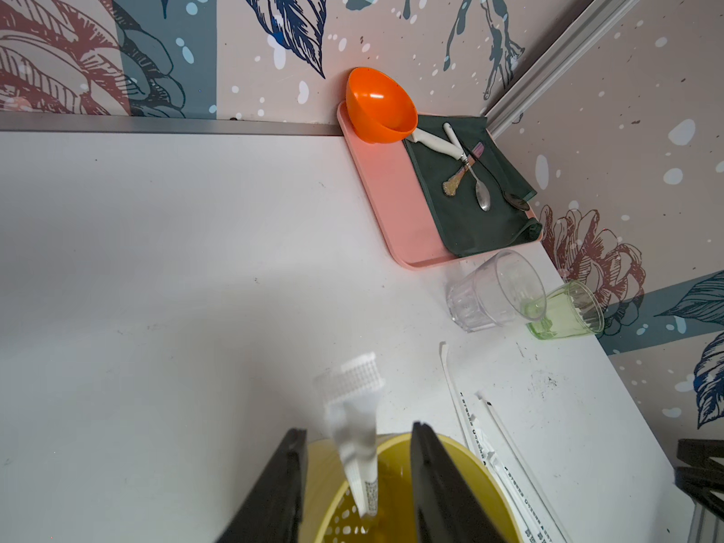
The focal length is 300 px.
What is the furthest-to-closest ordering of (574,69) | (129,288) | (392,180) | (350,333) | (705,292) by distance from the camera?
(574,69) > (705,292) > (392,180) > (350,333) > (129,288)

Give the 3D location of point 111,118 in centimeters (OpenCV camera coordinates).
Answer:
(-26.1, -15.0, 31.4)

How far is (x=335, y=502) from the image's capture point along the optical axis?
12.3 cm

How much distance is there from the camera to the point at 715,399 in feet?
1.69

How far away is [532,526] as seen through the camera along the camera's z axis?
0.34m

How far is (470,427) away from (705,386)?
1.593 ft

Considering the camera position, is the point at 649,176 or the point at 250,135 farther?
the point at 649,176

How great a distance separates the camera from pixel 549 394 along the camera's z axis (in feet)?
1.45

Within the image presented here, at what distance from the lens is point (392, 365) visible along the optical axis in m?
0.34

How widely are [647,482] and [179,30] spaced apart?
82.3cm

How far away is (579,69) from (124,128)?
0.72 metres

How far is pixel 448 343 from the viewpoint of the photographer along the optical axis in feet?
1.27

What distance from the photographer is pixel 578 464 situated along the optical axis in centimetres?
41.5

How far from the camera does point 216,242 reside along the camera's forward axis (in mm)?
296

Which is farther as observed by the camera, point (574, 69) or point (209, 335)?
point (574, 69)

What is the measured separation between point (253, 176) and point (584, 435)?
21.93 inches

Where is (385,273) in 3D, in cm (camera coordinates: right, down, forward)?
(2.9, 0.2, 38.3)
